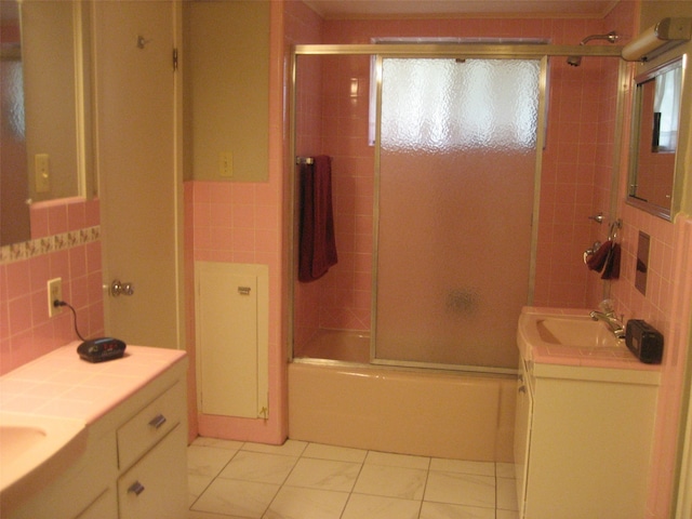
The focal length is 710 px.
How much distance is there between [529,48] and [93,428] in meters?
2.33

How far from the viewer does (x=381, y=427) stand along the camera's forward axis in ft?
11.0

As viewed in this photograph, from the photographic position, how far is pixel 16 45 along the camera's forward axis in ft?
6.57

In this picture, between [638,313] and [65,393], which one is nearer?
[65,393]

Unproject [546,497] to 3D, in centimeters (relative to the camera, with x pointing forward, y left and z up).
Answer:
(246, -70, -83)

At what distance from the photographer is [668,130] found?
98.6 inches

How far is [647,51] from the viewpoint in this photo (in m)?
2.61

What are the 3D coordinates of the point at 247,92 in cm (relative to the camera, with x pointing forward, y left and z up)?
(320, 45, 75)

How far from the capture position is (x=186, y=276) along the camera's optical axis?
3.28 m

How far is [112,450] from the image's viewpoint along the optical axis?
5.99 feet

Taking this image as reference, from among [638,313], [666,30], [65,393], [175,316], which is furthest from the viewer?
[175,316]

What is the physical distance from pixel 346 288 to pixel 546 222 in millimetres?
1216

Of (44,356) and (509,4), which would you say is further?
(509,4)

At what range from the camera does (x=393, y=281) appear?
337cm

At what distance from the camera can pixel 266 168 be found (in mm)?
3227

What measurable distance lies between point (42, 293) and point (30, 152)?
42 centimetres

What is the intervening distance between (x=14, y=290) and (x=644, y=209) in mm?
2191

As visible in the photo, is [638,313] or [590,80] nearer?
[638,313]

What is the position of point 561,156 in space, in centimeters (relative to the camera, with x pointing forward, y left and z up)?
(392, -119, 57)

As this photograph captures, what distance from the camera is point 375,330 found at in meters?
3.40

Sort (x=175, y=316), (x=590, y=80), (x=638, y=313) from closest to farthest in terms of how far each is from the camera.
1. (x=638, y=313)
2. (x=175, y=316)
3. (x=590, y=80)

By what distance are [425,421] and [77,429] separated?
197cm

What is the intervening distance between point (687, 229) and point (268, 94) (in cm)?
184
